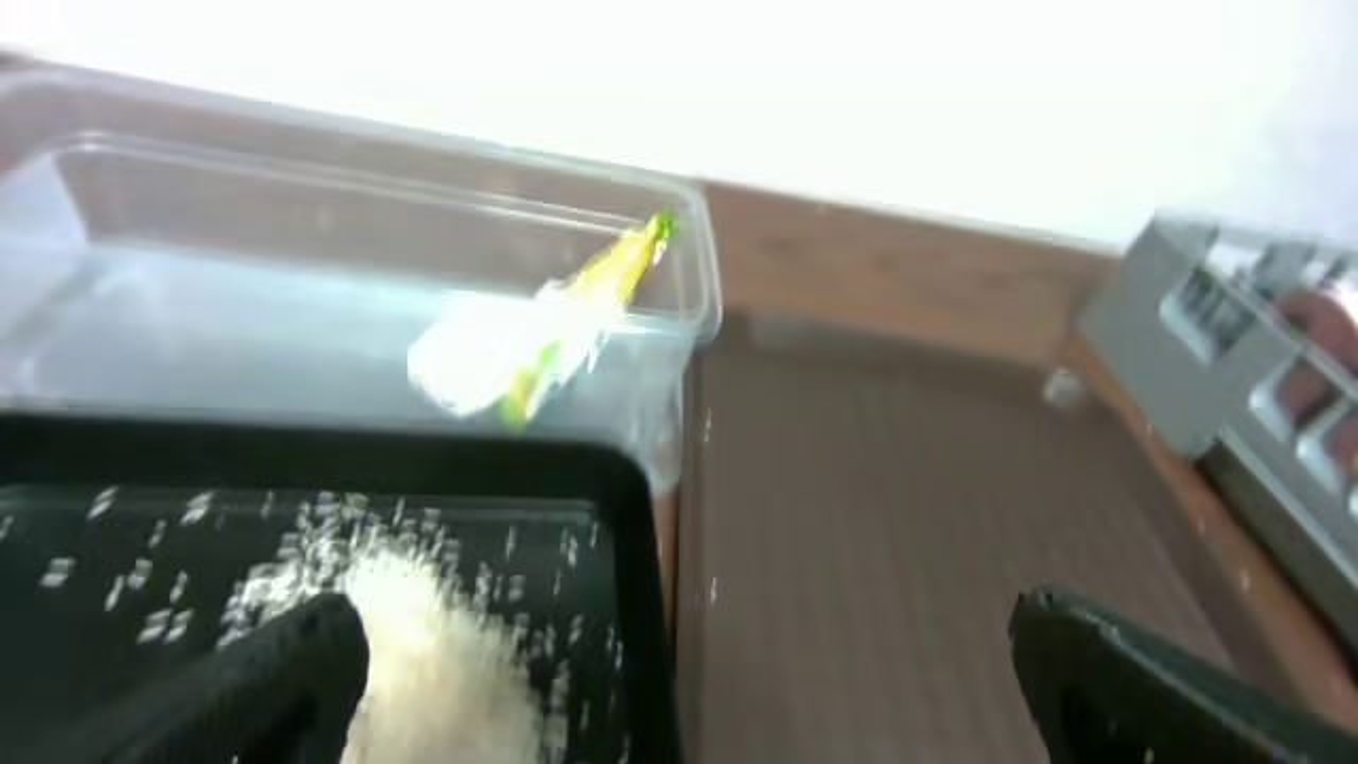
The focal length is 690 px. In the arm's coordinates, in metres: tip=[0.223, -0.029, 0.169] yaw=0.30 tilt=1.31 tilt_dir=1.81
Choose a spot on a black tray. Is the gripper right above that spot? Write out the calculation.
Black tray: pixel (563, 491)
Going straight down, the gripper lands: below the picture
Error right in the picture ≈ -0.016 m
Error up in the picture ≈ 0.156 m
Picture right, in the arm's axes = (cos(yaw), sin(yaw)) = (cos(0.30), sin(0.30)) = (0.955, 0.296)
Picture up, in the arm's axes = (-sin(yaw), cos(yaw)) = (-0.296, 0.955)
Move = error right · picture right + error up · picture up = -0.016 · (0.955, 0.296) + 0.156 · (-0.296, 0.955) = (-0.061, 0.144) m
Target = tip + move = (0.223, -0.029) + (-0.061, 0.144) = (0.162, 0.115) m
Distance to move = √((-0.061)² + 0.144²) = 0.156 m
Lined up (within 0.02 m)? 0.156 ≥ 0.02, so no
